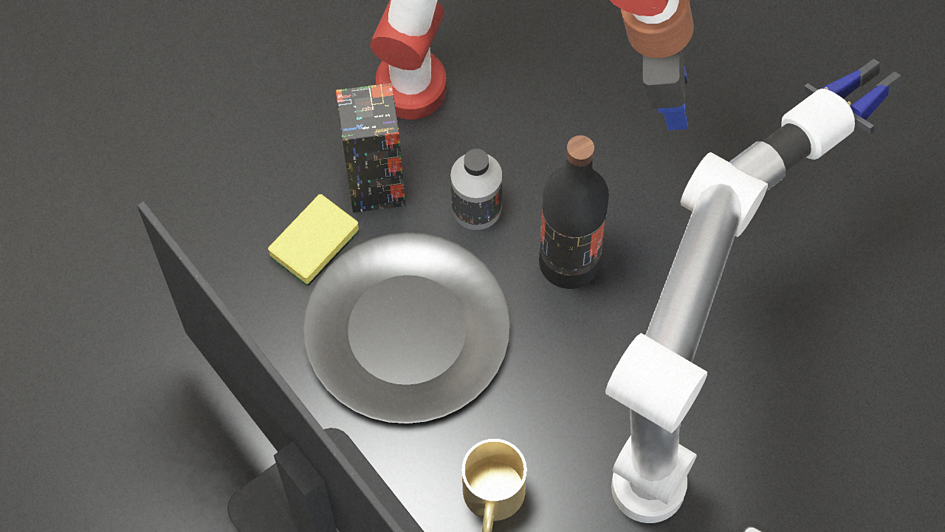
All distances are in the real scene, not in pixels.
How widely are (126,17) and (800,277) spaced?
3.100 ft

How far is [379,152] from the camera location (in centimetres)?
223.1

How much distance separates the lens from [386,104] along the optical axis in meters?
2.209

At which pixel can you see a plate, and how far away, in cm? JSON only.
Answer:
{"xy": [406, 327], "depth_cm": 229.7}

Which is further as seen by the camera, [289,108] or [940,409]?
[289,108]

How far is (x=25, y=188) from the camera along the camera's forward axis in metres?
2.384

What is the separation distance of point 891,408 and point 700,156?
1.321ft

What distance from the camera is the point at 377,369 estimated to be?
89.57 inches

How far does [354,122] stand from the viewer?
2.199 meters

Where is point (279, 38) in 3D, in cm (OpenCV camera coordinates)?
(-25.4, -29.9, 247.3)

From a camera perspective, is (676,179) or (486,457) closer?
(486,457)

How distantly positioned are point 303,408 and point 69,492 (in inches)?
21.42

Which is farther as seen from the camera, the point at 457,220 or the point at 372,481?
the point at 457,220

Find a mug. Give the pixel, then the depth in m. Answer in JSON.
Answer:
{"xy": [494, 480], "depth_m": 2.216}

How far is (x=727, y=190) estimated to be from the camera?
2.016m

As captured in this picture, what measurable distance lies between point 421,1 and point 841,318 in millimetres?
644

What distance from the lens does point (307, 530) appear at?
6.897 feet

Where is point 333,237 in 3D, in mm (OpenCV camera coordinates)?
(-172, -35, 2323)

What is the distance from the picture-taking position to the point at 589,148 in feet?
6.766
